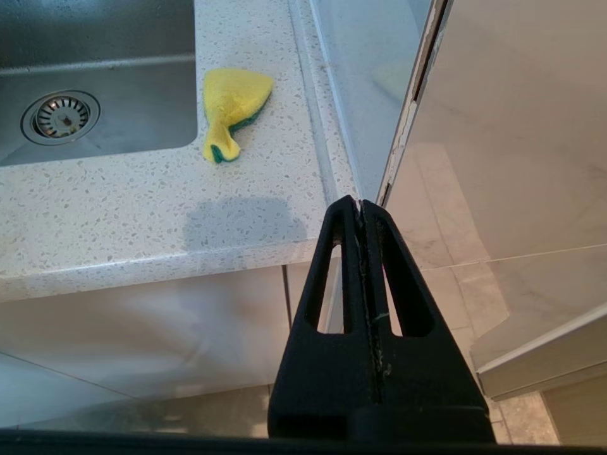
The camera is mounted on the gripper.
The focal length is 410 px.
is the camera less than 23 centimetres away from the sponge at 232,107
No.
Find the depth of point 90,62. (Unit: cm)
From where the picture was taken, point 90,62 is about 69.5 centimetres away.
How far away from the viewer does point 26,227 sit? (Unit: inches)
The distance from the camera to point 26,227 is 12.2 inches.
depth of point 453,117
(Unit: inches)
The z-distance from the camera to point 453,117 is 7.0 inches.
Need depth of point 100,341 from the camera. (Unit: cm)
In this image, the depth of point 100,341 is roughly 47.3 centimetres.
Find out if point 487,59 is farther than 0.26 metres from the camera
No.
